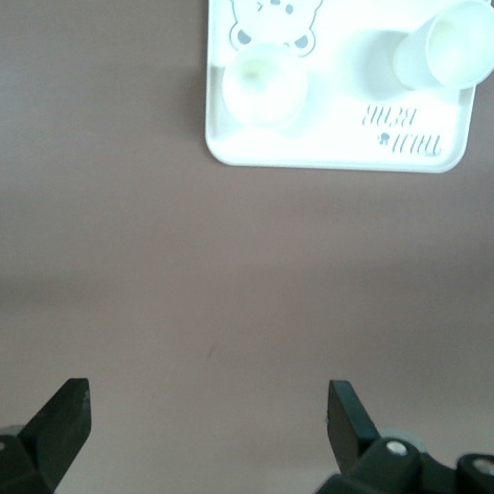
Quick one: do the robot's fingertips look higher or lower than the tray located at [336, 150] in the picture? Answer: lower
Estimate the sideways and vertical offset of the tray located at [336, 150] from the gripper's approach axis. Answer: right: 0.130 m, up: 0.149 m
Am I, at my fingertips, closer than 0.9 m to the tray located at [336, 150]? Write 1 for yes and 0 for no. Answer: 1
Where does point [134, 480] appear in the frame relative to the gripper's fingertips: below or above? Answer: below
